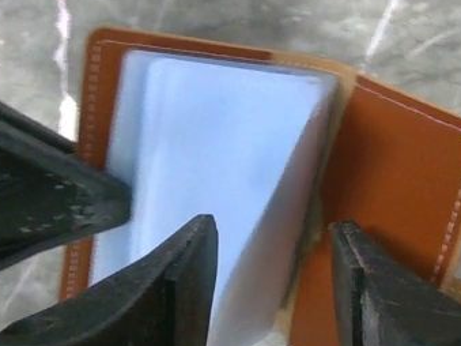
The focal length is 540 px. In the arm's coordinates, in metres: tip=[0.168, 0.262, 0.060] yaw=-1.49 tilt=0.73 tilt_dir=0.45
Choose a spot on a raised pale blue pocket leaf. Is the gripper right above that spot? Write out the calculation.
Raised pale blue pocket leaf: pixel (216, 154)
Where the gripper would land: (307, 202)
Gap right in the picture ~ -0.024 m
Gap up in the picture ~ 0.017 m
Picture right, in the arm's axes = (cos(yaw), sin(yaw)) = (cos(-1.49), sin(-1.49)) = (0.081, -0.997)
Picture up, in the arm's axes = (-sin(yaw), cos(yaw)) = (0.997, 0.081)
Move = gap right * picture right + gap up * picture up = -0.024 * (0.081, -0.997) + 0.017 * (0.997, 0.081) = (0.015, 0.025) m
Target = tip + move = (0.168, 0.262) + (0.015, 0.025) = (0.183, 0.287) m
Distance to move = sqrt(0.015**2 + 0.025**2) = 0.029 m
Lined up (within 0.02 m)? 0.029 >= 0.02, so no
